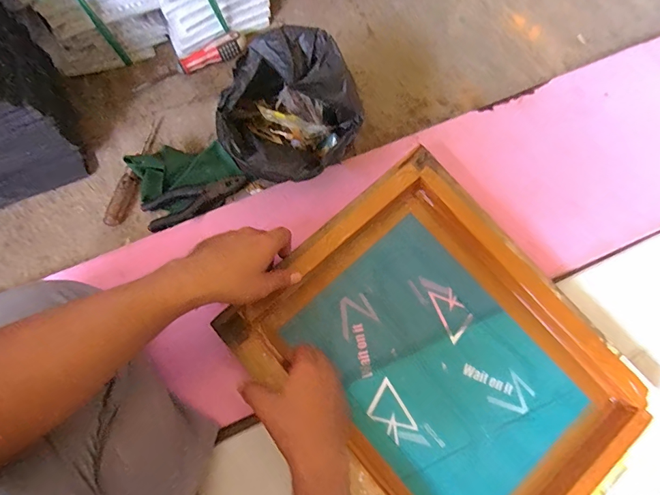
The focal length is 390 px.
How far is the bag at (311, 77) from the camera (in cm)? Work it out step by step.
Opposite edges: (289, 24), (289, 181)
True span across the line of sight ≈ 20.2 cm
Apparent span = 181 − 24 = 157 px
Distance = focal length × true span ÷ apparent span = 390 × 20.2 ÷ 157 = 50.2 cm
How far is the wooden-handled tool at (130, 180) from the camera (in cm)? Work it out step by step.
Opposite edges: (161, 116), (111, 226)
True span across the line of sight ≈ 17.5 cm
Apparent span = √((161 − 111)² + (226 − 116)²) = 121 px
Distance = focal length × true span ÷ apparent span = 390 × 17.5 ÷ 121 = 56.4 cm
